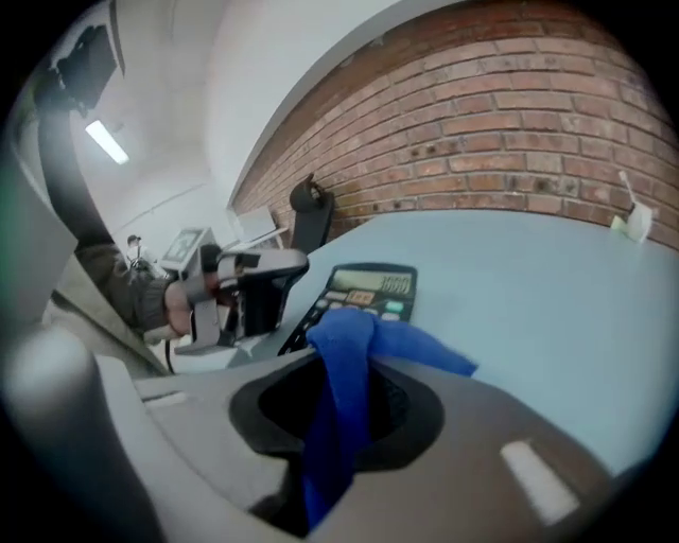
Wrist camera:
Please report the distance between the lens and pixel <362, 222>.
789 mm
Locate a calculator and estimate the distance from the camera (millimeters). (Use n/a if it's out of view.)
<367, 285>, 181 mm
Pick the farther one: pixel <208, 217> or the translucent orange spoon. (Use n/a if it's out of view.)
n/a
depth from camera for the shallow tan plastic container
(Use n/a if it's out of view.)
n/a
